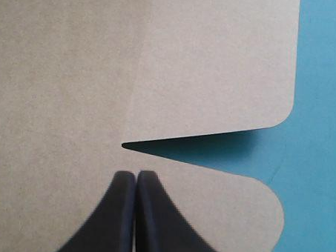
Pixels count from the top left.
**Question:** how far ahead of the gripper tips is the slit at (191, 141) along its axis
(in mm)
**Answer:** approx. 114 millimetres

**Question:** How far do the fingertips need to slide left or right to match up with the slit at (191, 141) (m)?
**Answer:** right by 0.038 metres

